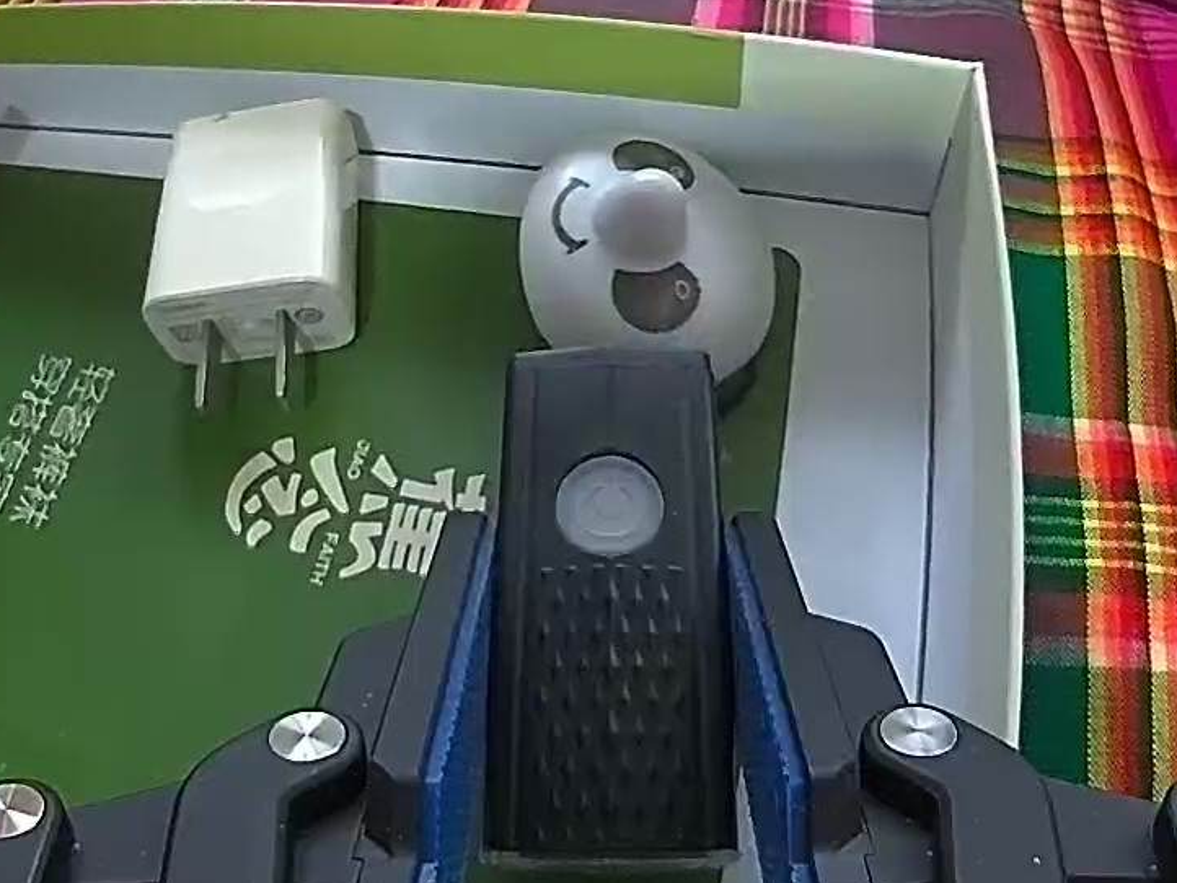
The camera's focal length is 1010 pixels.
Of the white charger plug and the round button, which is smaller once you account for perspective?
the round button

in the image, relative to the round button, is the white charger plug left or right?
left

As the frame is displayed, does the white charger plug sit down or up from the round button?
up

